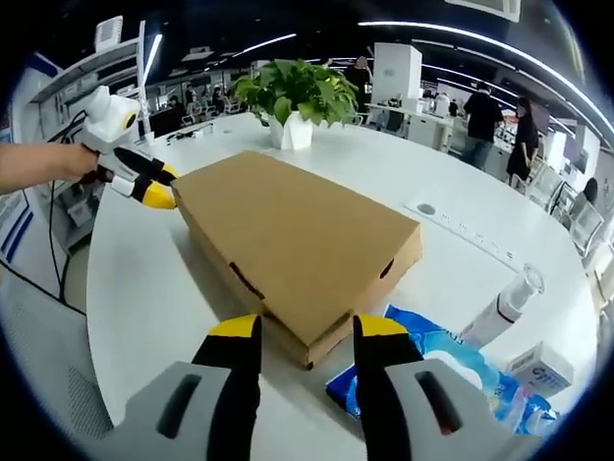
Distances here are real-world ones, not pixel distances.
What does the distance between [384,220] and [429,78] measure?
21.864ft

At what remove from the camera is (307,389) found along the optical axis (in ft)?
0.471

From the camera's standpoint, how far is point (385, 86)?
4.019 metres

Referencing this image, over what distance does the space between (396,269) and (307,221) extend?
8.3 cm

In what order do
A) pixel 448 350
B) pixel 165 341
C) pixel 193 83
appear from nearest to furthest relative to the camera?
1. pixel 448 350
2. pixel 165 341
3. pixel 193 83

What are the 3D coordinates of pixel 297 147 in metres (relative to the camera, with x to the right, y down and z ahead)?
(-0.031, -0.263, 0.623)

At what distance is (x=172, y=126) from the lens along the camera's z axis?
2021mm

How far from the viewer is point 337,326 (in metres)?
0.112

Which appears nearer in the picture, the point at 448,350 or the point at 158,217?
the point at 448,350

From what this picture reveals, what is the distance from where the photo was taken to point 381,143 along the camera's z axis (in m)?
0.739

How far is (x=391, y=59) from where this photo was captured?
3488mm

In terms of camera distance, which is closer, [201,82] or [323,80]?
[323,80]

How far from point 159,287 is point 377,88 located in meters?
5.796

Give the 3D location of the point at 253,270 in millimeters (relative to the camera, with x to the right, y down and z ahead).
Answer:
(-35, 27, 133)

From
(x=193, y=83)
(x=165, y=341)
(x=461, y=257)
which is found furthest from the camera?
(x=193, y=83)

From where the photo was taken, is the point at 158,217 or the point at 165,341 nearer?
the point at 165,341

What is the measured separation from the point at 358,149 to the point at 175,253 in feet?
1.995

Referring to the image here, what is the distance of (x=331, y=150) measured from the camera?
619 millimetres

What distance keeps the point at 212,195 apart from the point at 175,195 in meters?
0.077

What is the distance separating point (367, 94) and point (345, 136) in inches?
198.70

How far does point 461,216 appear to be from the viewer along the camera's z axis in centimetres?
34.9

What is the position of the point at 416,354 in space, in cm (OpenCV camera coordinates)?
(4.5, 5.1, 6.5)

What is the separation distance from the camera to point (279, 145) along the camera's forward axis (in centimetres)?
62.1
